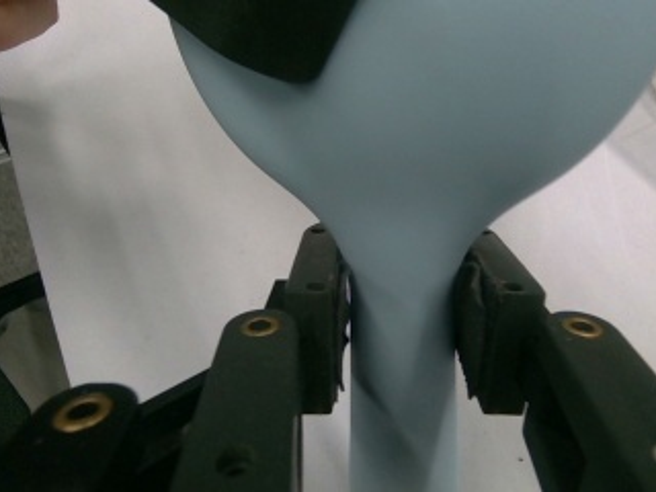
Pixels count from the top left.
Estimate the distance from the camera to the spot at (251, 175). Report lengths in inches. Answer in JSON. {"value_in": 8.4}
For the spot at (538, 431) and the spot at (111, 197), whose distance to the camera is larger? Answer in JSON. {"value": "spot at (111, 197)"}
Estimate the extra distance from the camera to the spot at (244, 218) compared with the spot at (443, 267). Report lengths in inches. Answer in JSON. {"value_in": 4.5}
